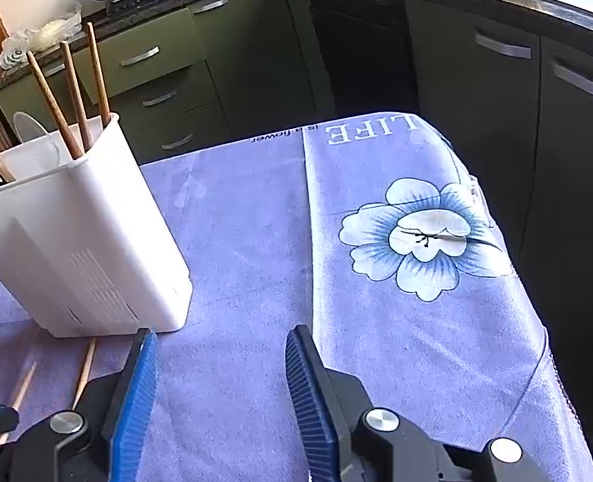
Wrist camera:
Does the surface at (427, 165) sit beyond the 0.22 m mark from the camera?
A. No
B. Yes
Answer: B.
As seen in the photo, which lies farther from the camera: the surface at (516, 429) or the surface at (181, 241)?
A. the surface at (516, 429)
B. the surface at (181, 241)
Answer: B.
Say whether the surface at (315, 255) is located less than 0.7 m from the camera that shot this.
A. No
B. Yes
Answer: B.
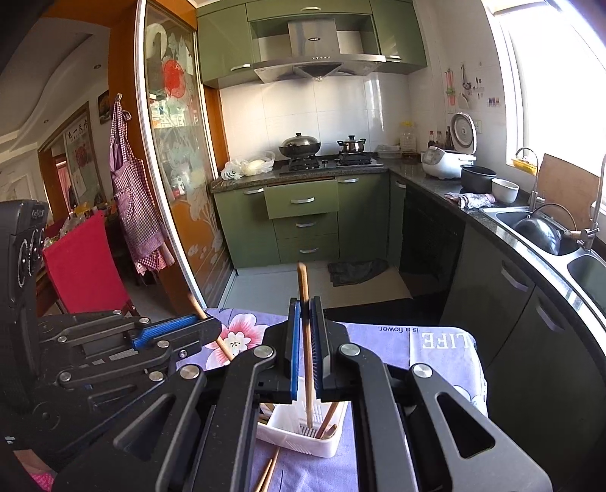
Does the surface at (180, 313) sit beyond the 3 m mark from the camera?
A. Yes
B. No
Answer: B.
As seen in the photo, which lies farther from the camera: the surface at (420, 227) or the surface at (112, 195)?
A. the surface at (112, 195)
B. the surface at (420, 227)
Answer: A.
Say whether the surface at (223, 120) is located less than 1 m from the camera that shot this.
A. No
B. Yes
Answer: A.
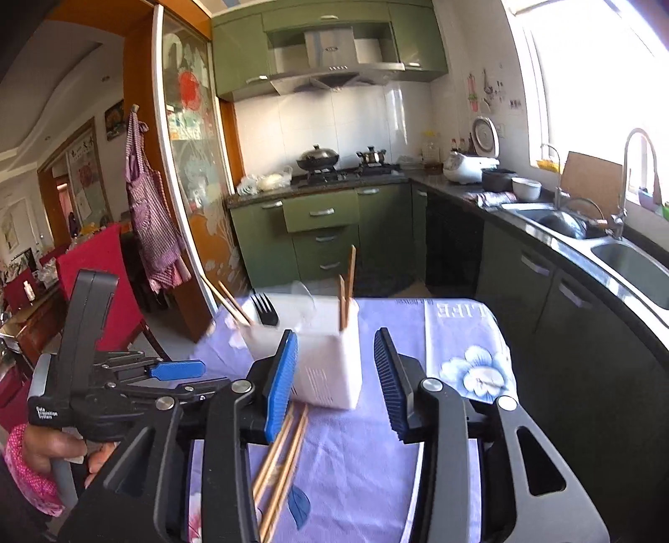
Does the surface at (186, 119) sit beyond the 2 m mark from the camera?
A. Yes
B. No
Answer: B.
As seen in the photo, which lies farther from the camera: the surface at (140, 222) or the surface at (250, 269)?
A. the surface at (250, 269)
B. the surface at (140, 222)
Answer: A.
Say whether the surface at (276, 331) is located less than 0.16 m from the camera that shot this.
A. Yes
B. No
Answer: B.
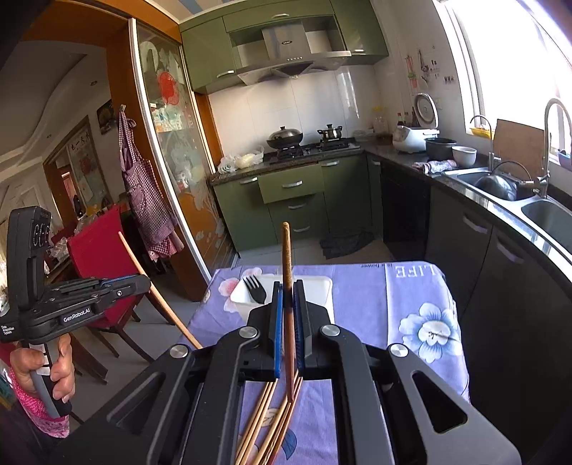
Does the surface at (453, 241) sit beyond the 0.3 m mark from the camera?
A. Yes
B. No
Answer: A.
As seen in the photo, which lies farther from the camera: the surface at (357, 217) or the surface at (322, 179)?
A. the surface at (357, 217)
B. the surface at (322, 179)
Answer: A.
Say whether the surface at (310, 141) is located less than 1.1 m from the camera that shot this.
A. No
B. Yes
Answer: A.
